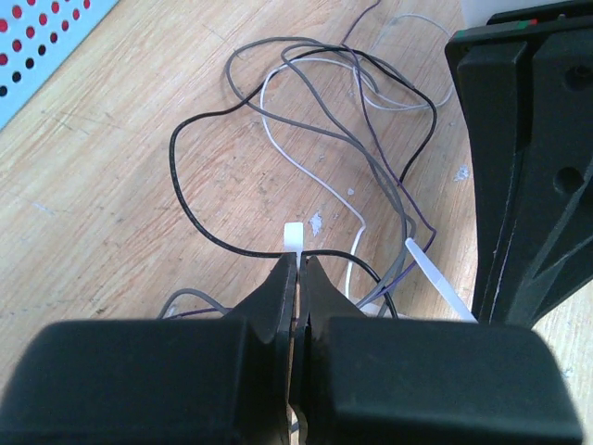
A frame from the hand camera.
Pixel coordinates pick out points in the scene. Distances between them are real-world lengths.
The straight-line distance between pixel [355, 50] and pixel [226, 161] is 155 mm.
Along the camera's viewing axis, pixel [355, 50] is 313 mm out.
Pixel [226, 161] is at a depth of 264 mm.
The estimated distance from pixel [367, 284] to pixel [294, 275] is 123 mm.
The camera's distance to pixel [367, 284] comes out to 228 mm.
